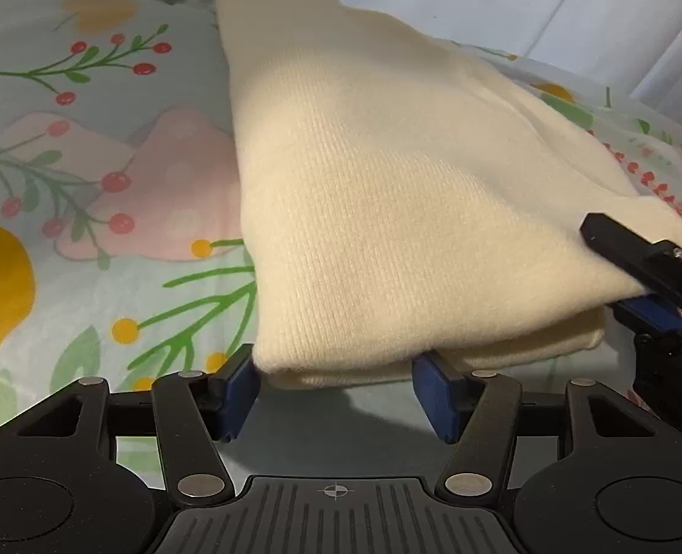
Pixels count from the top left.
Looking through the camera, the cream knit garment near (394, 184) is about 149 mm away.
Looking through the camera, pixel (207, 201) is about 194 mm away.
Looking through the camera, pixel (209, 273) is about 176 mm away.
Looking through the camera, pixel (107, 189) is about 180 mm away.
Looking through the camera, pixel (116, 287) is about 160 mm away.
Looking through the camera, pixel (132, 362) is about 148 mm away.
